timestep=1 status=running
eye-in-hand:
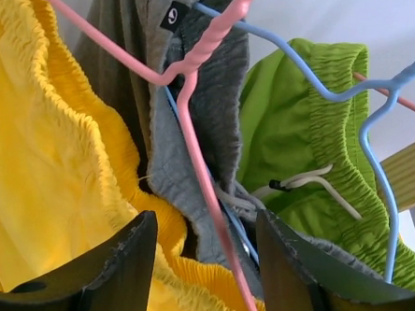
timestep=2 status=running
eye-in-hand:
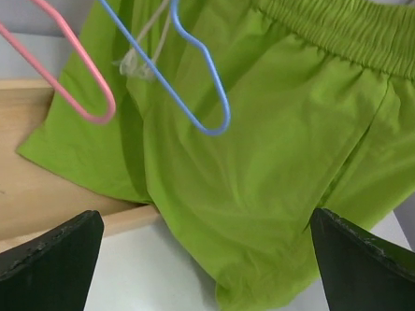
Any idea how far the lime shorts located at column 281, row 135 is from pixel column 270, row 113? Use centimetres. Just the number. 2.2
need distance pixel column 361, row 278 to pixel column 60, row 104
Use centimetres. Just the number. 50.6
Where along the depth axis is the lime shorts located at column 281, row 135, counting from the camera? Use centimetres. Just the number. 31.6
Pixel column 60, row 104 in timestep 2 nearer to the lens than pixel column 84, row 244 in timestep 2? Nope.
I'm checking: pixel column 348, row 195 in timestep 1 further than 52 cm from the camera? Nope.
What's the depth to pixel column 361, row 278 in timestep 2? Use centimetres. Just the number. 10.0
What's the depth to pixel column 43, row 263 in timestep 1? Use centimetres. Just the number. 33.0
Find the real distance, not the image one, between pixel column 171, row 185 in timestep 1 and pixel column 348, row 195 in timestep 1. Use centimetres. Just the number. 15.3
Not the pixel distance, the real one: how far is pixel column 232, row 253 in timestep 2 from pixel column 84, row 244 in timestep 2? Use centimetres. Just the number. 34.6
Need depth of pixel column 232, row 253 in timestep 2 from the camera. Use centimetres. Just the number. 45.3
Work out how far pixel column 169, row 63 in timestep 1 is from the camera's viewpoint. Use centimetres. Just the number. 22.6
